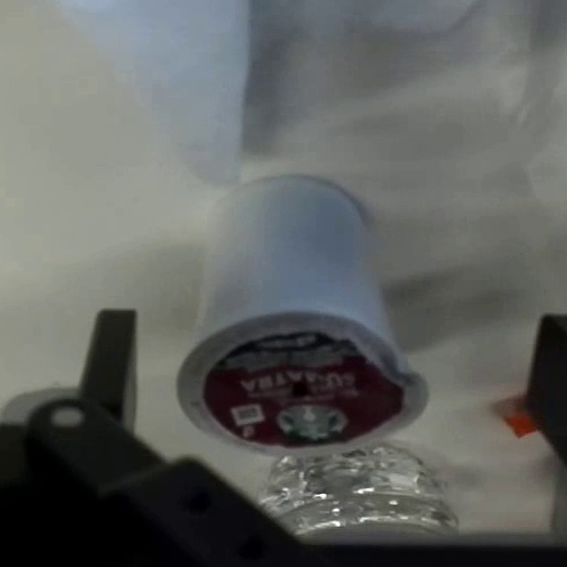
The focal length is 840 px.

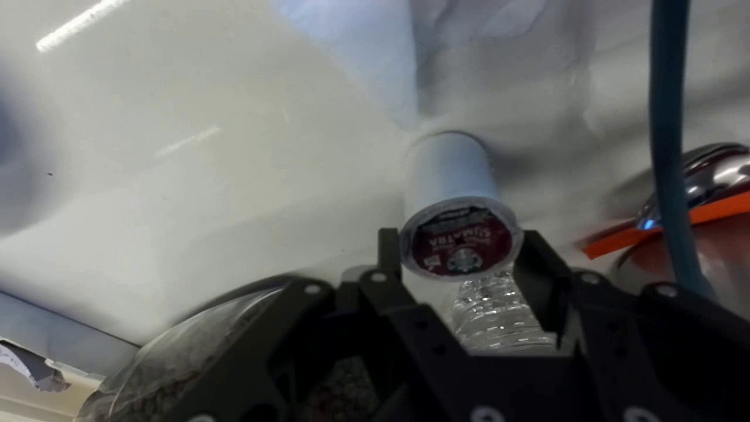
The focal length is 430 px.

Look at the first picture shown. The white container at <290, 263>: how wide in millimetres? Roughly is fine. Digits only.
43
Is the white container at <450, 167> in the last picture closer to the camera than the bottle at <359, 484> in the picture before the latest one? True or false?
True
